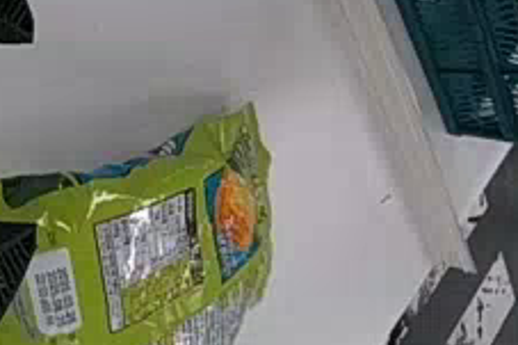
required jaw opening for the white label near (51, 277) (inches): 0.8
